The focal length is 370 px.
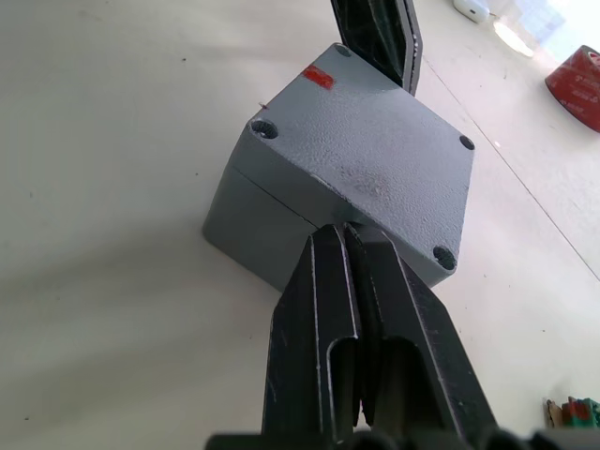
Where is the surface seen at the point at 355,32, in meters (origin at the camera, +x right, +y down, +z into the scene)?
(0.022, -0.078, 0.150)

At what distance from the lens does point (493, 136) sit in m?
0.31

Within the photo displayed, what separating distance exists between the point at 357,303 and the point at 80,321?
0.09 metres

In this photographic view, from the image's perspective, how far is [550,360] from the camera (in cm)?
18.9

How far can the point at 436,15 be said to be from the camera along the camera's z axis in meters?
0.42

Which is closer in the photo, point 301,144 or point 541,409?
point 301,144

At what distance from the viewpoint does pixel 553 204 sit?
0.946 ft

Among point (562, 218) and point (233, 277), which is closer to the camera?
point (233, 277)

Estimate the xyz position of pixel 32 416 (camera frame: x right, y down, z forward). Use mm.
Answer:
(-68, 49, 91)

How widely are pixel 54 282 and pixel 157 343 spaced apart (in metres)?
0.04

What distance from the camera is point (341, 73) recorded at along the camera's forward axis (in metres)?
0.14

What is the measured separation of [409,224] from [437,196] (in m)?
0.02

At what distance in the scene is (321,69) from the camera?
0.13m

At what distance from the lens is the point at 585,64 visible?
0.39 metres

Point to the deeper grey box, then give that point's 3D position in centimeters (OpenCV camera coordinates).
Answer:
(247, 215), at (-1.7, -0.2, 11.5)

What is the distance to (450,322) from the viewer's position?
0.215 ft

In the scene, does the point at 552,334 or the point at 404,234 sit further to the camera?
the point at 552,334

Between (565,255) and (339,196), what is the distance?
0.795 feet
